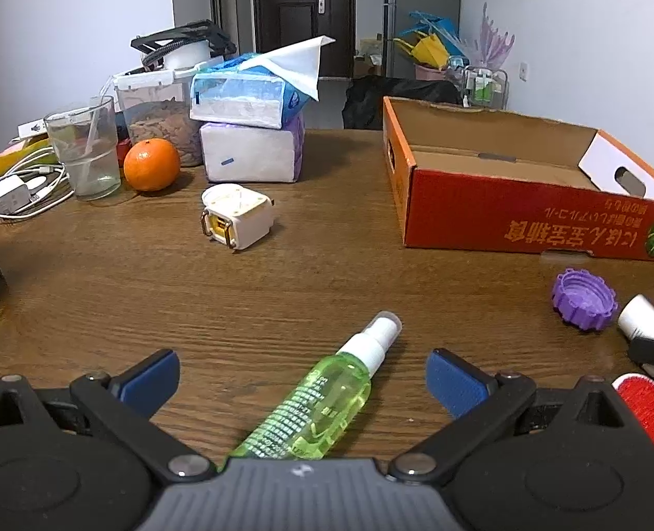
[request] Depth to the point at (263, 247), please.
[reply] Roughly 316 mm from the viewpoint.
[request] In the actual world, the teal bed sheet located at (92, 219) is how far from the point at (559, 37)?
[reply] I can't find the teal bed sheet in this picture.
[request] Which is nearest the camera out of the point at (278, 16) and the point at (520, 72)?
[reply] The point at (520, 72) is nearer the lens.
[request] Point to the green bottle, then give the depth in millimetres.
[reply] (322, 404), 170 mm
